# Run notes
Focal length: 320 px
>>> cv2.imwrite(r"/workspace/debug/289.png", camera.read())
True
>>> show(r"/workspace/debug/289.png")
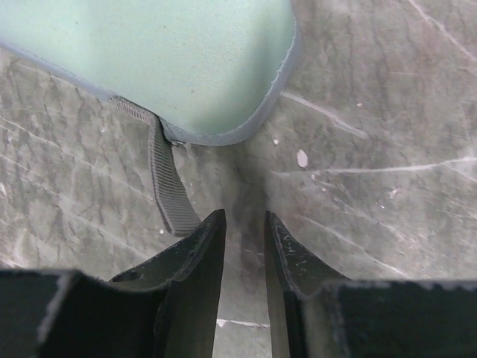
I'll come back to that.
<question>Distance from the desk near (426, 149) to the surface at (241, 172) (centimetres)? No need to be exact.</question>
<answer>9</answer>
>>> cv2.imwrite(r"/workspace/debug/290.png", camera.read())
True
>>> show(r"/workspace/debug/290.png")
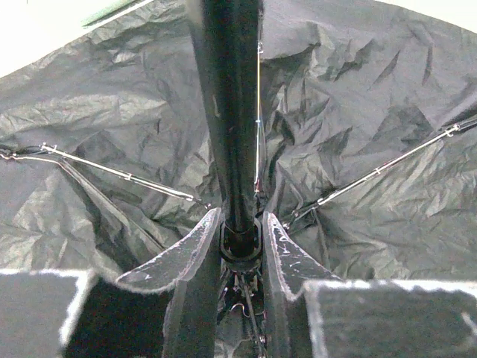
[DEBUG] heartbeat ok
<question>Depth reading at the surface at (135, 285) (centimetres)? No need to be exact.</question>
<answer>7</answer>
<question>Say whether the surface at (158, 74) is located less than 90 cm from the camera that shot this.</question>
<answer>yep</answer>
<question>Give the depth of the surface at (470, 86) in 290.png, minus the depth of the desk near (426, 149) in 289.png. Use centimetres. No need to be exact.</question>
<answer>19</answer>
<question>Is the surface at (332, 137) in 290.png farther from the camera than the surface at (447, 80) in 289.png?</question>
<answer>yep</answer>
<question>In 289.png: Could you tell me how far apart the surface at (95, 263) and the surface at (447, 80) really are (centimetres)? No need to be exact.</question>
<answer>20</answer>
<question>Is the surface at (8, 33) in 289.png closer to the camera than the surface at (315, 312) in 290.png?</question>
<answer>nope</answer>
